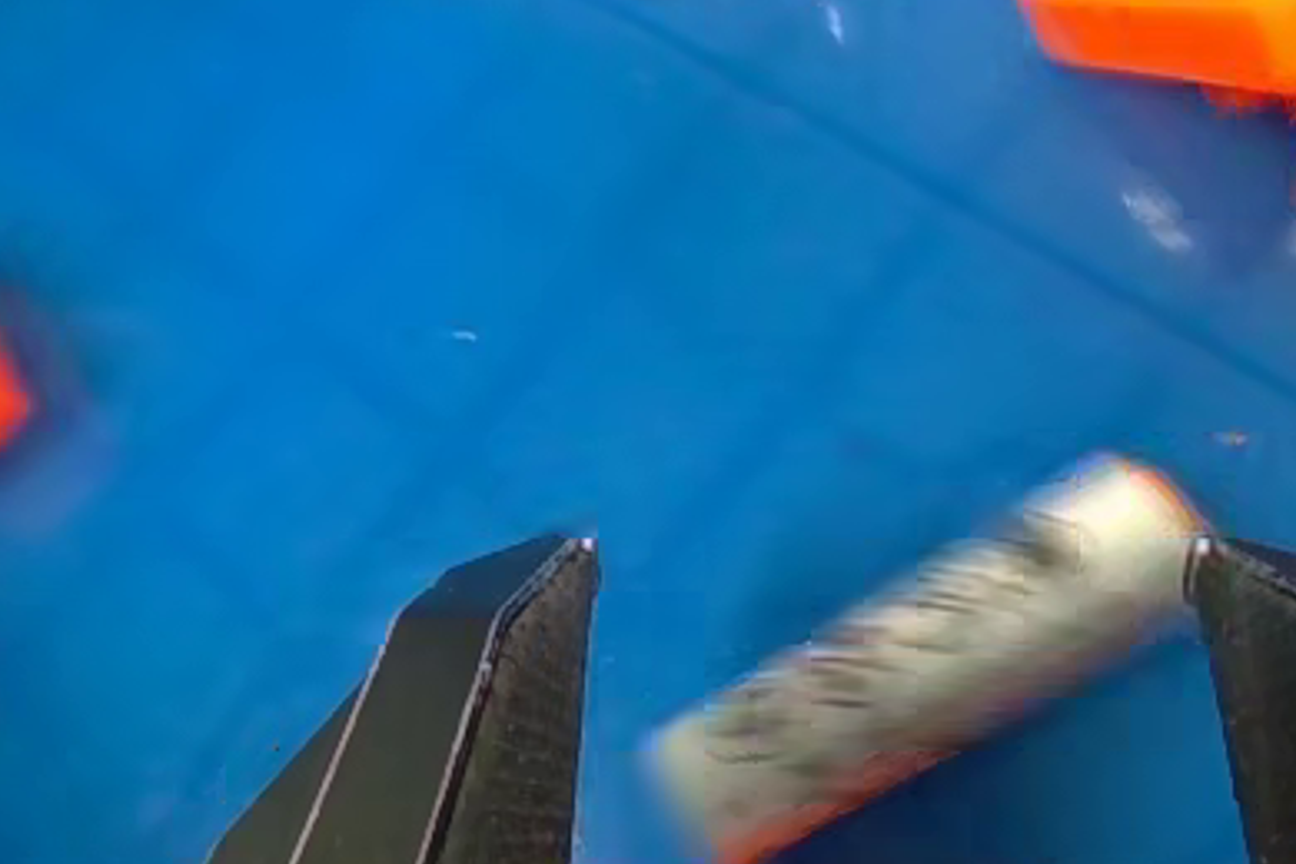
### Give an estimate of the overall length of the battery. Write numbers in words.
Five centimetres.

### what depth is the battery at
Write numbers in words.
Eleven centimetres.

